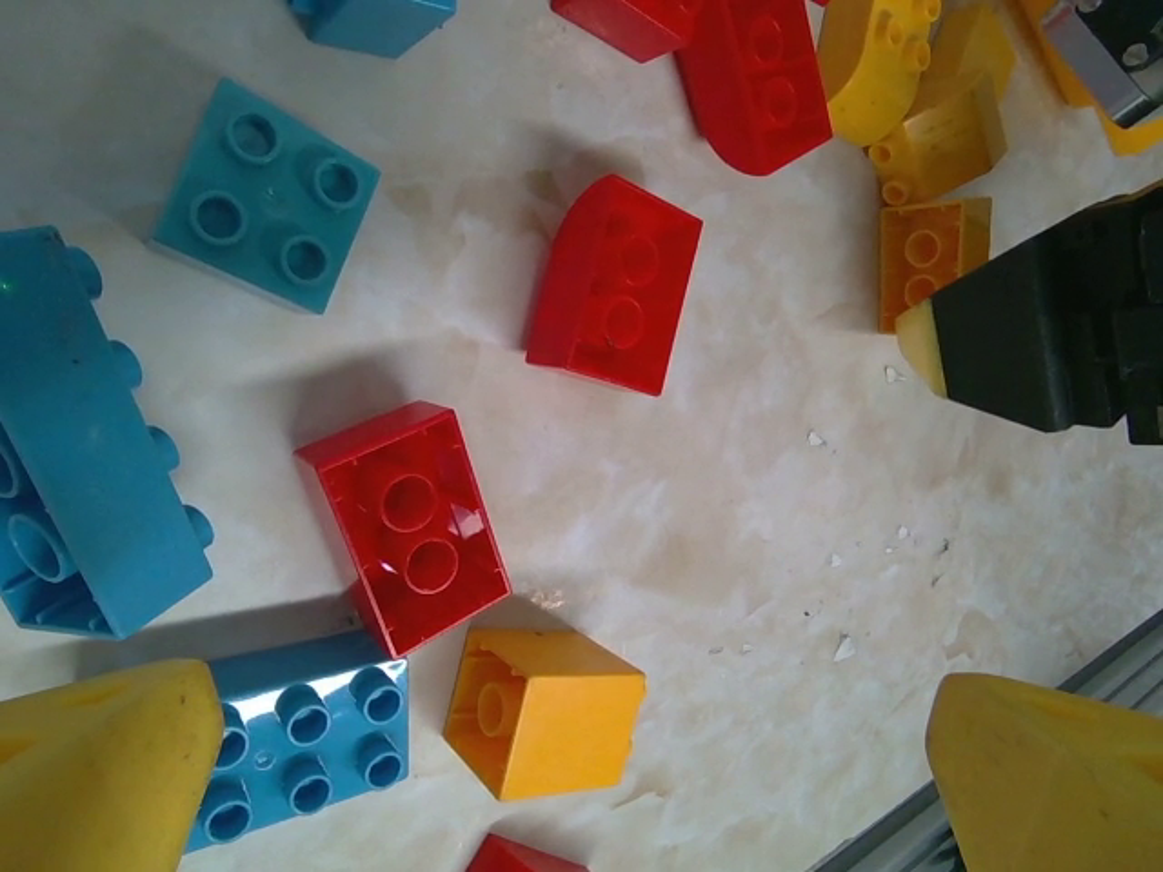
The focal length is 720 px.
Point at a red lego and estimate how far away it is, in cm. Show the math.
Position in the image: (404, 524)
Edge pixels: (350, 551), (482, 500)
Size in pixels = √((482 − 350)² + (551 − 500)²) = 142 px
True size ≈ 3.1 cm
Depth = focal length × true size / size in pixels = 720 × 3.1 / 142 = 15.7 cm
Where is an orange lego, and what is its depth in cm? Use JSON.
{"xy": [546, 707], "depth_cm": 17.2}
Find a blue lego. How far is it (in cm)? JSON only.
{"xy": [302, 745], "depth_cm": 14.6}
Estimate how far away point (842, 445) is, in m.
0.28
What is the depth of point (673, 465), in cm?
22.7
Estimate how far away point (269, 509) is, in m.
0.16
